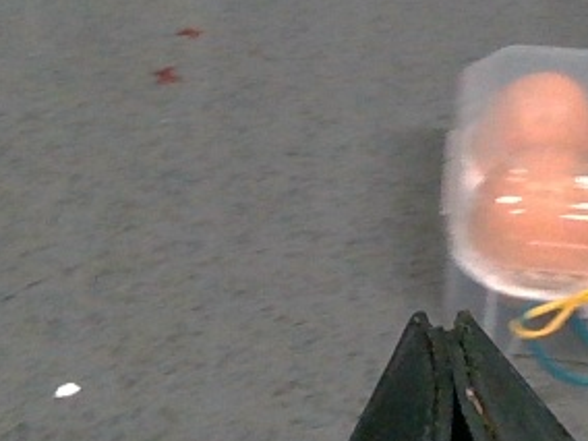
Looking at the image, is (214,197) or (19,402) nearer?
(19,402)

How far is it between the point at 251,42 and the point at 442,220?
0.543ft

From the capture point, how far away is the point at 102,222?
30.8cm

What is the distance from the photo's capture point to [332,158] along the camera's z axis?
34.0 cm

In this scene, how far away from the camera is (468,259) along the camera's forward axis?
24.2 cm

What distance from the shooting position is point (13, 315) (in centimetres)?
27.0

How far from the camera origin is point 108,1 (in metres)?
0.460

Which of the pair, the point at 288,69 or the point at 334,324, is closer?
the point at 334,324

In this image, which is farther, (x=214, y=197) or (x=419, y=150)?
(x=419, y=150)

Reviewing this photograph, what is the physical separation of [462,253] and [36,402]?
130 mm

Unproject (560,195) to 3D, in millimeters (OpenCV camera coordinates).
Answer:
(76, -7, 231)

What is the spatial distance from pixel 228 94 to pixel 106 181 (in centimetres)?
8.1

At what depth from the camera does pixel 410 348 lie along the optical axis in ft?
0.295

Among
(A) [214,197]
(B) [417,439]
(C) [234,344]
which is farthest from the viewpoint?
(A) [214,197]

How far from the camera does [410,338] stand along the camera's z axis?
9.2 centimetres

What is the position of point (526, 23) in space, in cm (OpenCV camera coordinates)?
(13.1, -11.0, 44.9)

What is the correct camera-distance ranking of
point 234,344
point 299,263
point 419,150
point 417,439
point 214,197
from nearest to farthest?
point 417,439 → point 234,344 → point 299,263 → point 214,197 → point 419,150

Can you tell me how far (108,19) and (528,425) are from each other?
40.6cm

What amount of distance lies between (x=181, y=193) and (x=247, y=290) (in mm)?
61

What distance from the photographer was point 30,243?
298mm

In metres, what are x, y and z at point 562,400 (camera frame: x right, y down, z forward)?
(0.080, 0.054, 0.244)

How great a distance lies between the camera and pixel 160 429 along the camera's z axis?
0.776 ft

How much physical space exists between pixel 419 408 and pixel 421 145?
0.277m
